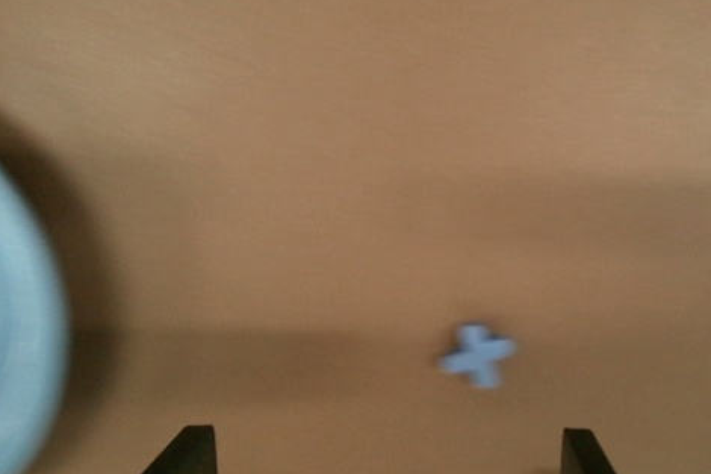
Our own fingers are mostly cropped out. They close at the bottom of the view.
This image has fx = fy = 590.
Getting the TCP in line with the blue plate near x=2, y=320 takes 16.7 cm left and 2.1 cm up.
Measured along the approach axis, the fingertips are short of the blue plate by 8.1 cm.
